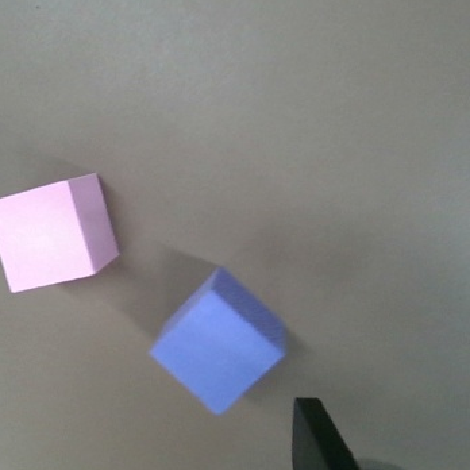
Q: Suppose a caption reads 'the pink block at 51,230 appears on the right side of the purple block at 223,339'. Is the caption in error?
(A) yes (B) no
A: A
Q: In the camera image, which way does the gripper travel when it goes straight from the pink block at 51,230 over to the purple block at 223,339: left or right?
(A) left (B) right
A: B
